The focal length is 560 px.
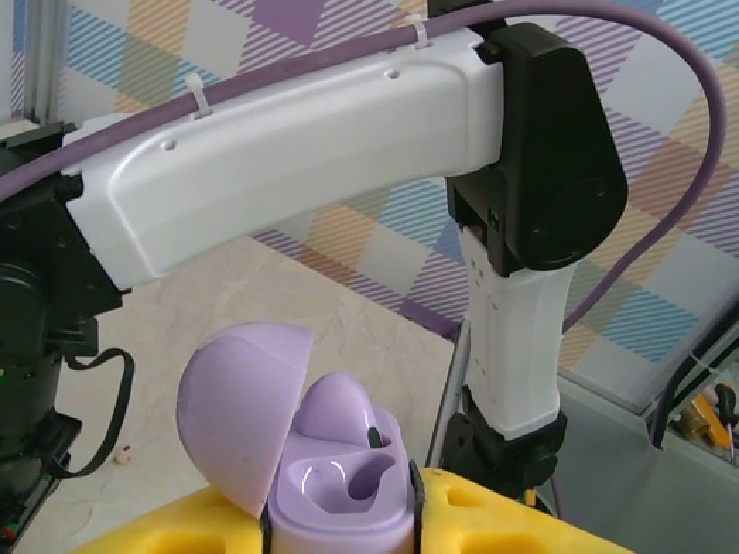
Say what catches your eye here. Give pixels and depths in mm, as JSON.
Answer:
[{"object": "open purple charging case", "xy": [332, 527], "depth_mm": 66}, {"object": "lid", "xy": [240, 400], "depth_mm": 68}]

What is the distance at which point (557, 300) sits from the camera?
34.6 cm

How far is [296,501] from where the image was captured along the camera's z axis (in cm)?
7.0

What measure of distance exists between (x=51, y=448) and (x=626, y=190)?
0.331 meters

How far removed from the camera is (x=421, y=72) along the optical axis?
22.6cm

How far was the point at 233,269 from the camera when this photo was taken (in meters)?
0.705

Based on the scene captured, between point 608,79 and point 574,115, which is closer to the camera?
point 574,115

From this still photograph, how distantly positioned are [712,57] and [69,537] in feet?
2.506

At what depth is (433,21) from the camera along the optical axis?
0.801 ft

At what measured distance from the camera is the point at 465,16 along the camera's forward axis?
24.7 cm

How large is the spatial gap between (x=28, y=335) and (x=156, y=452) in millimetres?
282

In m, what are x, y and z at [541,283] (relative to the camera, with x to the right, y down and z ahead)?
(0.099, 0.004, 0.327)

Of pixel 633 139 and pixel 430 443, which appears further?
pixel 633 139

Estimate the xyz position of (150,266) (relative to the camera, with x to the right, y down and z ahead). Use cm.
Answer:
(-9.0, -0.4, 22.4)

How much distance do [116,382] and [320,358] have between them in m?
0.225

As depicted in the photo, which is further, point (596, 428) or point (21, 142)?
point (596, 428)

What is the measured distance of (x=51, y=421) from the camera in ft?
0.995

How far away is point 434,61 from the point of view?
22.7 centimetres
